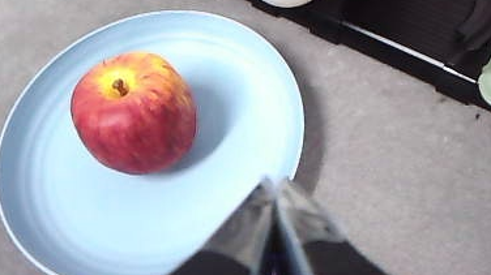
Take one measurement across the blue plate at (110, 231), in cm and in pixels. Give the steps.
Physical size ≈ 20.2 cm
Opposite edges: (14, 242), (267, 42)
Size in pixels = √((267 - 14)² + (242 - 42)²) = 323 px
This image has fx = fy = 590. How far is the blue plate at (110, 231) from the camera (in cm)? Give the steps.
Distance from the camera = focal length × physical size / size in pixels = 590 × 20.2 / 323 = 36.9 cm
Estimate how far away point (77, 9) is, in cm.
47.2
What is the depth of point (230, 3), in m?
0.46
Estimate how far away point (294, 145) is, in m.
0.37
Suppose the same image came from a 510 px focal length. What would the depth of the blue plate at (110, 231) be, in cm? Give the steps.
Distance from the camera = focal length × physical size / size in pixels = 510 × 20.2 / 323 = 31.9 cm
